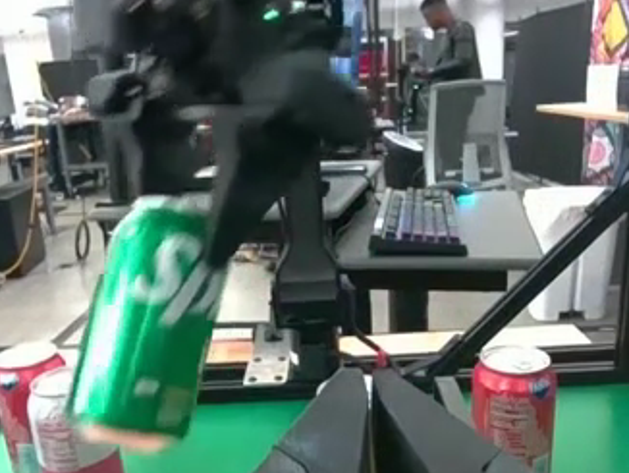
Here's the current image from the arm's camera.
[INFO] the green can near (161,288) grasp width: 0.061 metres
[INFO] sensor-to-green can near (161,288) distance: 0.305 metres
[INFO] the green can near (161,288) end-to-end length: 0.125 metres
